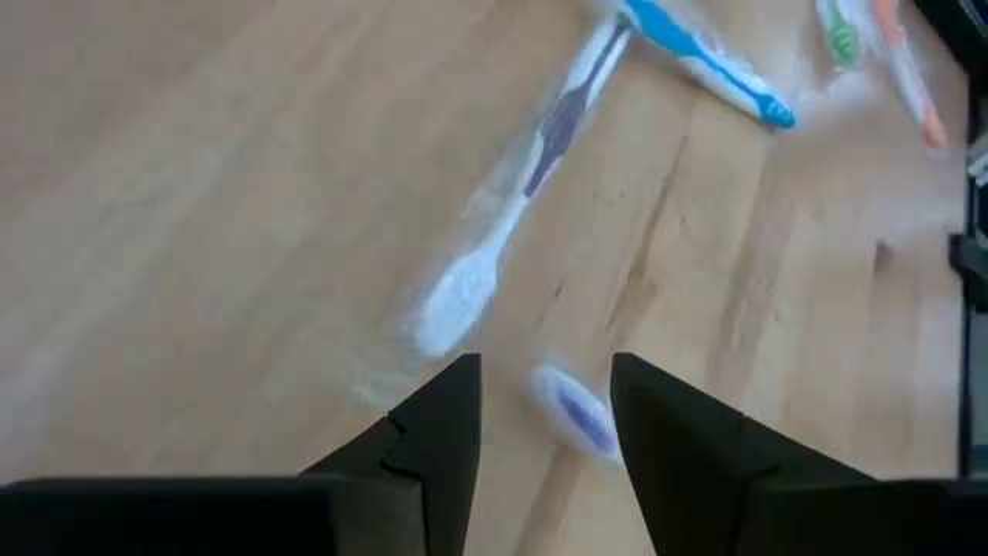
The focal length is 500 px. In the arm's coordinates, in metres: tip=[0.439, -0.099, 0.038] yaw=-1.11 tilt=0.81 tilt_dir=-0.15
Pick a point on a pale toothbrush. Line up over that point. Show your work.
Pale toothbrush: pixel (721, 74)
Where the gripper would land: (462, 384)
Gap right in the picture ≈ 0.119 m
Gap up in the picture ≈ 0.142 m
Picture right, in the arm's axes = (cos(yaw), sin(yaw)) = (cos(-1.11), sin(-1.11)) = (0.445, -0.896)
Picture up, in the arm's axes = (-sin(yaw), cos(yaw)) = (0.896, 0.445)
Move = gap right * picture right + gap up * picture up = 0.119 * (0.445, -0.896) + 0.142 * (0.896, 0.445) = (0.180, -0.043) m
New position = tip + move = (0.439, -0.099) + (0.180, -0.043) = (0.619, -0.142) m
Length of the move = sqrt(0.180^2 + (-0.043)^2) = 0.185 m
Lined up before moving (within 0.02 m)? 0.185 >= 0.02, so no
